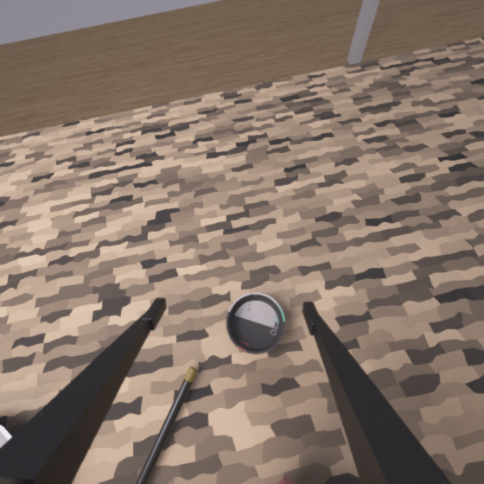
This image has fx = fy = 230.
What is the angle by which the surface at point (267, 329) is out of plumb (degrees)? roughly 90°
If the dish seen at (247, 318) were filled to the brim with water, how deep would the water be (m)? roughly 0.013 metres
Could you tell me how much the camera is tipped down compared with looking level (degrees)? roughly 61°
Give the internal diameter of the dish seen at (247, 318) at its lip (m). roughly 0.055 metres
